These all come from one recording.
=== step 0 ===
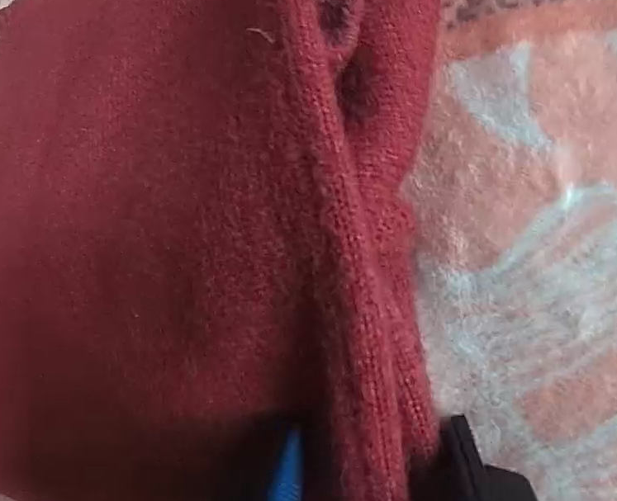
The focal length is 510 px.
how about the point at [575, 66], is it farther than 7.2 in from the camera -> No.
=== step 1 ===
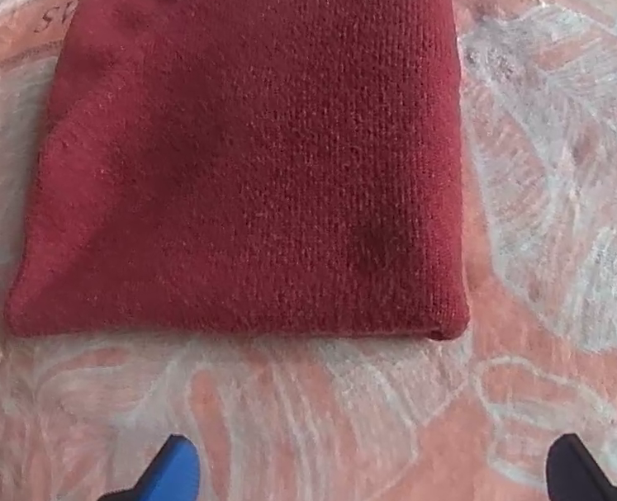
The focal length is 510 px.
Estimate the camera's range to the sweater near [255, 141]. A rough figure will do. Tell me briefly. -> The camera is 9 in from the sweater near [255, 141].
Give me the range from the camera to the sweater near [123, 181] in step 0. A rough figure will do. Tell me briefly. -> Estimated at 6 in.
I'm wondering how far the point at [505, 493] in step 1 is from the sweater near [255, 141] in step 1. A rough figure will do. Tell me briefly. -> Close to 7 in.
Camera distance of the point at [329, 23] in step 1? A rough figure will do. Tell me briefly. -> Estimated at 9 in.
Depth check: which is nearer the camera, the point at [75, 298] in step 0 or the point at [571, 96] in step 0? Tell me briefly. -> The point at [571, 96] in step 0 is nearer the lens.
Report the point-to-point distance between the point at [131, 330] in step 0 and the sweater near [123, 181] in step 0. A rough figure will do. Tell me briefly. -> The distance is about 2 in.
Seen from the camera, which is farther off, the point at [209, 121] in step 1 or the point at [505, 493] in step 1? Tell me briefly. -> the point at [209, 121] in step 1
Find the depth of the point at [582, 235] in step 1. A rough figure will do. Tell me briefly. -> 8 in, roughly.
